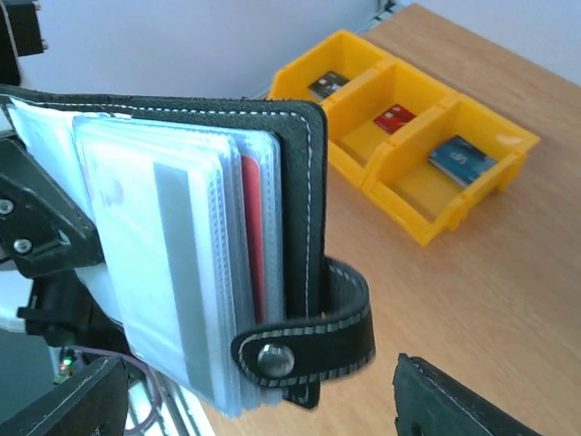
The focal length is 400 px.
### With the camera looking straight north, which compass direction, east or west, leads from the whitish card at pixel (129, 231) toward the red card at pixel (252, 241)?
east

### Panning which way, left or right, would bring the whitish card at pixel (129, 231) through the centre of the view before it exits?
left

